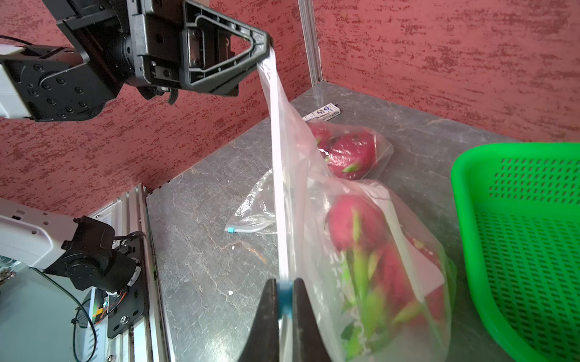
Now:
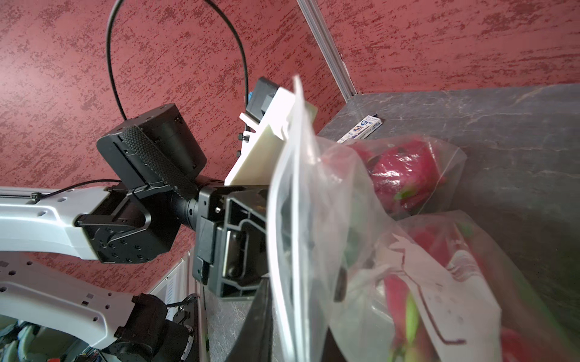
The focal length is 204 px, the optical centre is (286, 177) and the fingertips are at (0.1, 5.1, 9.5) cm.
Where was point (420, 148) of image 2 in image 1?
[368, 138]
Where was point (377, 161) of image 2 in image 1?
[337, 141]
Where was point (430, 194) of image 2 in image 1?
[367, 172]
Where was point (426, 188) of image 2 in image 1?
[366, 167]
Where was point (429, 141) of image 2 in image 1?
[375, 135]
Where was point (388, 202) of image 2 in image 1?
[339, 172]
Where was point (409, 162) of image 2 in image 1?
[360, 146]
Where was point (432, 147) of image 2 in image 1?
[376, 139]
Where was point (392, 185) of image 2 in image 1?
[344, 160]
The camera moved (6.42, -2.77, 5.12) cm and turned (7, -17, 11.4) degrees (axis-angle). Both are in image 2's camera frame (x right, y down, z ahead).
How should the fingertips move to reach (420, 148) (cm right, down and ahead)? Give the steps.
Match in image 1: (368, 138)
Lens distortion: small, but non-square pixels can throw off triangulation
Depth by eye ≈ 26.7 cm
Right of the camera ≈ 17.6 cm
Down from the camera ≈ -3.5 cm
From the fingertips = (right, down, depth) - fingertips = (17.6, -3.5, 26.7) - (0.1, 5.1, 9.5) = (17.5, -8.6, 17.2) cm
Between the fingers? no
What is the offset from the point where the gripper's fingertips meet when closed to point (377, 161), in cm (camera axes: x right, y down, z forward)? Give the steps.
Match in image 1: (337, 141)
Lens distortion: small
With the camera's turn undone = (337, 141) rotated by (-7, 17, -11.4) degrees = (400, 147)
Parallax in x = 400 - 377 = 23 px
Pixels from centre = 400 - 286 = 114 px
Depth = (focal length · move right - pixels from centre · move ahead) / parallax = (204 · 6.42 - 114 · 5.12) / 23 = (1309.68 - 583.68) / 23 = 726 / 23 = 31.6 cm
Right of the camera ≈ 14.1 cm
Down from the camera ≈ -2.2 cm
From the fingertips = (right, down, depth) - fingertips = (14.1, -2.2, 31.6) - (0.1, 5.1, 9.5) = (14.0, -7.3, 22.1) cm
Between the fingers? no
